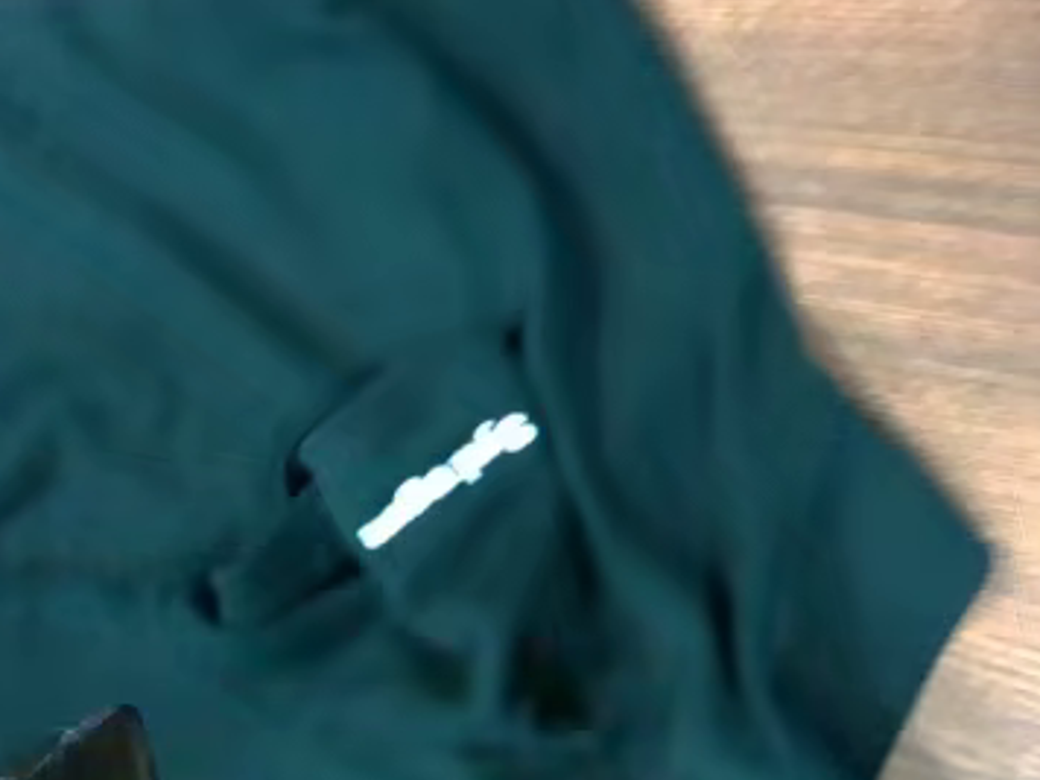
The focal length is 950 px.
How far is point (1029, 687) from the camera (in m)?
0.253
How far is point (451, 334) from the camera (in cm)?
30.3
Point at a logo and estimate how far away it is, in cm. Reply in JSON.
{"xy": [442, 480], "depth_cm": 28.2}
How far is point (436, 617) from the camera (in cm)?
28.3
